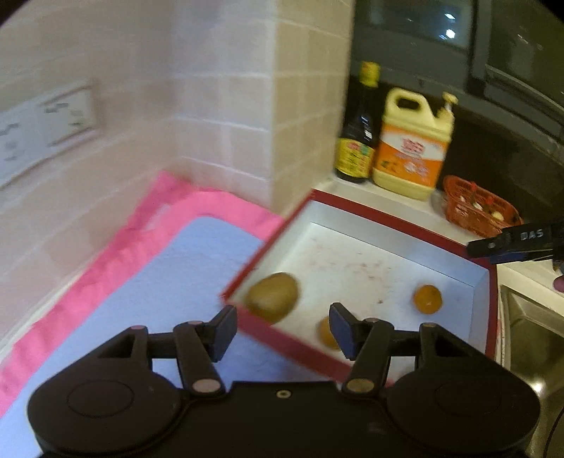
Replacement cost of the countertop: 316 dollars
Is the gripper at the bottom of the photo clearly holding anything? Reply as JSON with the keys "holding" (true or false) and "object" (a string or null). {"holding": false, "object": null}
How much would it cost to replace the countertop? Replacing the countertop would cost 316 dollars.
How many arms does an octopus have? Eight arms
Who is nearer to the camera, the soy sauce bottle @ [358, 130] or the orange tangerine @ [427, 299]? Of the soy sauce bottle @ [358, 130] and the orange tangerine @ [427, 299], the one in front from the camera's view is the orange tangerine.
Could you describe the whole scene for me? A dark gripper reaches over a counter covered by a blue mat with a pink edge, beside a tiled wall. In front of it is an open white box with dark red edges and a few rounded items inside. Behind the box are a dark bottle, a yellow jug and a small reddish-brown basket, with a metal sink to the right.
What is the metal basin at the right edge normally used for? Washing dishes or food
